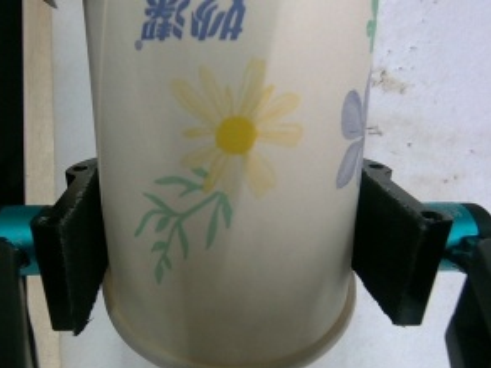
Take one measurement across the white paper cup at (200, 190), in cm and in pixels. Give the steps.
Actual span ~ 5.8 cm
Opposite edges: (101, 190), (359, 190)
Span in pixels = 359 - 101 = 258 px
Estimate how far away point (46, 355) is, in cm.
15.4
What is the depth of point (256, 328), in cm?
7.7
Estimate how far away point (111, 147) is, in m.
0.074
